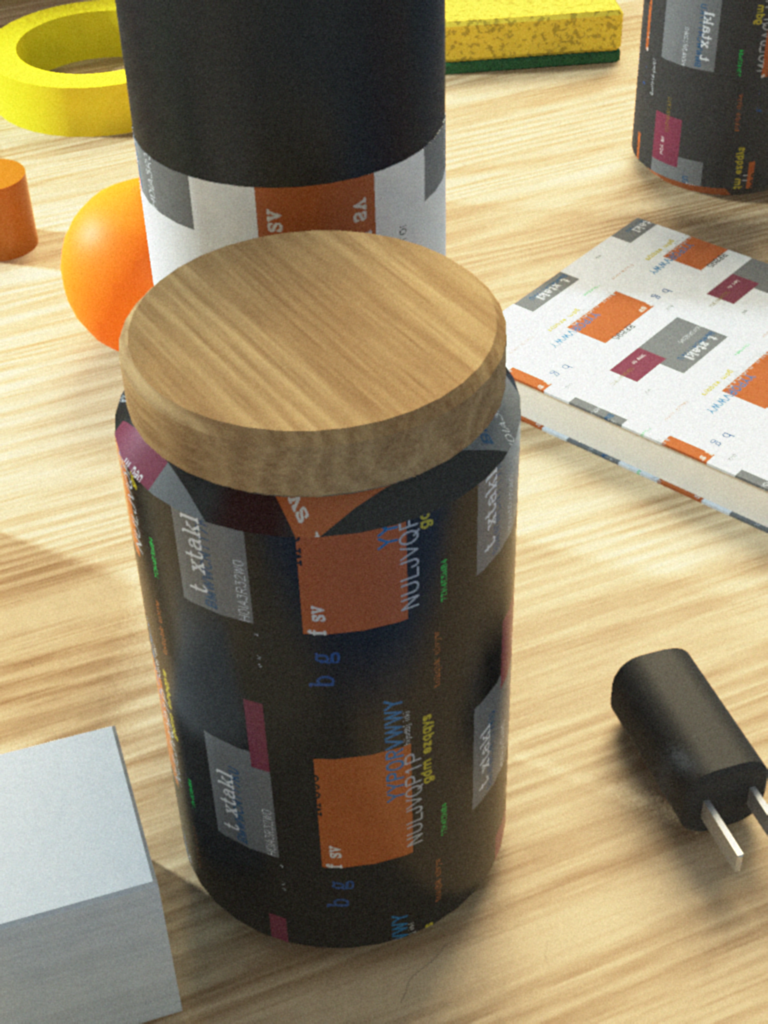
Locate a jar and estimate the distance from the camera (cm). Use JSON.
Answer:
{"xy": [327, 574], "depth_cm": 28.3}

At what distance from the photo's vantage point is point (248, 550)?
28.2cm

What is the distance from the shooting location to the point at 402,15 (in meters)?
0.331

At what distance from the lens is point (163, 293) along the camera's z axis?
30.6 centimetres

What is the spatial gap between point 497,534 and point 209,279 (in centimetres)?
7.8

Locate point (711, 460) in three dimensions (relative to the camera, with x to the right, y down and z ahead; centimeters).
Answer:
(10.3, -1.6, 48.0)

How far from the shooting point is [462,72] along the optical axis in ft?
2.451

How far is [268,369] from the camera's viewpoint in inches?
11.18

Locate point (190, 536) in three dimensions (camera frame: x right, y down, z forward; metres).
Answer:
(-0.036, 0.005, 0.287)

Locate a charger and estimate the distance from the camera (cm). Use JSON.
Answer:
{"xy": [691, 745], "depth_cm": 38.2}

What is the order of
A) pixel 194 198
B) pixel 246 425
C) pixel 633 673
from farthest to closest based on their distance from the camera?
pixel 633 673
pixel 194 198
pixel 246 425

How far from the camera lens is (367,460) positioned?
27.3cm

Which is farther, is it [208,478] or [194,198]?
[194,198]

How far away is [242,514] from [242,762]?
2.68 inches

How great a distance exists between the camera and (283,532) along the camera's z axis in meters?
0.278

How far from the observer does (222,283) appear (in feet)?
1.011

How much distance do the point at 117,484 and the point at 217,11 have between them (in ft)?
0.702

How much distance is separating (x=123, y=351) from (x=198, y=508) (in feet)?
0.114

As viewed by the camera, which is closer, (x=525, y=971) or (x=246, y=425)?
(x=246, y=425)
